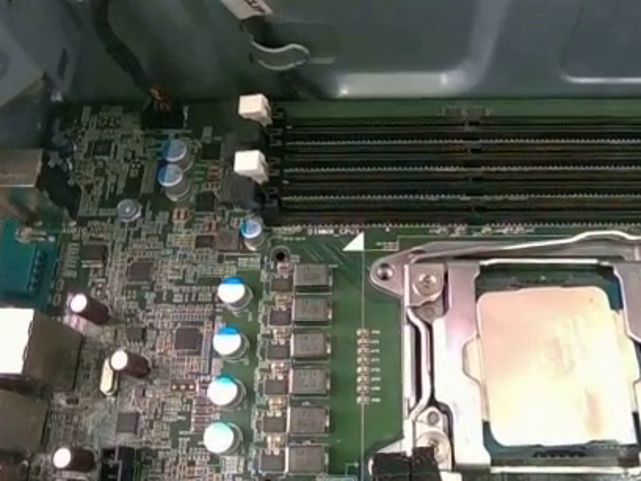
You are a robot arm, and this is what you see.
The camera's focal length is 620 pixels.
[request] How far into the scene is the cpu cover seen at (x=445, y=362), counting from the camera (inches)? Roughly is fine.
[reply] Approx. 7 inches.
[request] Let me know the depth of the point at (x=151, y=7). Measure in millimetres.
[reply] Approx. 177 millimetres.
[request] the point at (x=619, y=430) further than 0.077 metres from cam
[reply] Yes.
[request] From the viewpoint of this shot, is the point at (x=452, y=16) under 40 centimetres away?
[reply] Yes.
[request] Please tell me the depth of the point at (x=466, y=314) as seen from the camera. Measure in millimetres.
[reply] Approx. 174 millimetres.
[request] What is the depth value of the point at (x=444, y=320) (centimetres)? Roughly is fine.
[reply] Approx. 17 centimetres.
